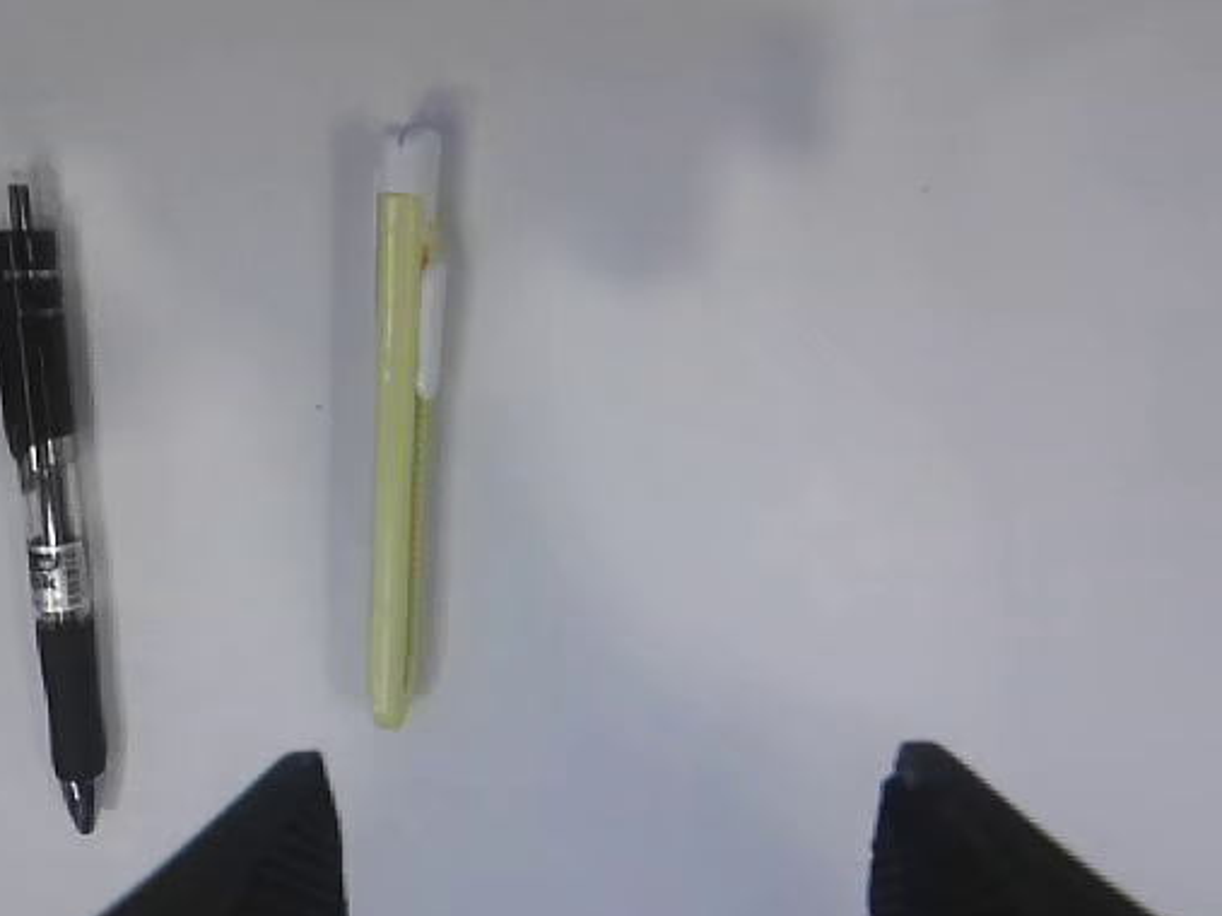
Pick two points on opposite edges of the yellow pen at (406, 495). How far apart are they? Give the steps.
Real span ≈ 12.6 cm
Endpoints: (403, 719), (412, 126)
Span in pixels = √((412 − 403)² + (719 − 126)²) = 593 px
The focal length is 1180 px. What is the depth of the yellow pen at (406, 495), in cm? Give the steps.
Depth = focal length × real span ÷ span in pixels = 1180 × 12.6 ÷ 593 = 25.1 cm
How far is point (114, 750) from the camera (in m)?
0.284
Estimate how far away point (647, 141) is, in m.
0.234
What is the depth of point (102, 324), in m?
0.253
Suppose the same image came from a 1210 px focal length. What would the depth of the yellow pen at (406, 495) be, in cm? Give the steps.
Depth = focal length × real span ÷ span in pixels = 1210 × 12.6 ÷ 593 = 25.7 cm
